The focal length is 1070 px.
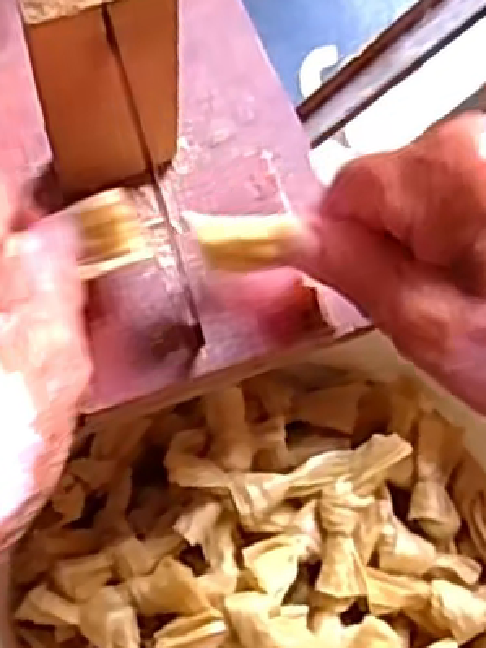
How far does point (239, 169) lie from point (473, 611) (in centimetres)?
25.2

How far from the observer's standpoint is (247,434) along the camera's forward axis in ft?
1.693

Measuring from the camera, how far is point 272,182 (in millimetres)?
340

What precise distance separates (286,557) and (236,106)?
22.0 cm

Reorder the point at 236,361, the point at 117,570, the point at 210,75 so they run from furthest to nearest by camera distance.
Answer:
1. the point at 117,570
2. the point at 210,75
3. the point at 236,361

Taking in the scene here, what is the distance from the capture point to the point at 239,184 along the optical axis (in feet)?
1.111

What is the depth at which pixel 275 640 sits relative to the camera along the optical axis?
45.5 centimetres

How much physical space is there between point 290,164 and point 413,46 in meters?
0.081

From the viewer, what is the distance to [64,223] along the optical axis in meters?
0.291

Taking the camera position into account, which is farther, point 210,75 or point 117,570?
point 117,570

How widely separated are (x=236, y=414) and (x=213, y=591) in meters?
0.088

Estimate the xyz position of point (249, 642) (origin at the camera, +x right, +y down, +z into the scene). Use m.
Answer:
(0.003, 0.136, 0.454)

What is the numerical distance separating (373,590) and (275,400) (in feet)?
0.356

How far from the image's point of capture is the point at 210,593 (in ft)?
1.542

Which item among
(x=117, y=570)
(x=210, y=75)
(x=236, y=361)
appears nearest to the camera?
(x=236, y=361)

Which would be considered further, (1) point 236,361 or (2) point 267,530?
(2) point 267,530

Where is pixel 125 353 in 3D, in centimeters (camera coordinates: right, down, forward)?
(-3.5, 0.9, 32.0)

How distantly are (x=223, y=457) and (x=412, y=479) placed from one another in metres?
0.092

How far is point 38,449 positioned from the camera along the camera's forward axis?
0.232m

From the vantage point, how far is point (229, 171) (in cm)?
33.9

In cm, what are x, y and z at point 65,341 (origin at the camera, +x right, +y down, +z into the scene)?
(-4.1, 0.4, 24.8)

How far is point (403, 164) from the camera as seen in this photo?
10.31 inches
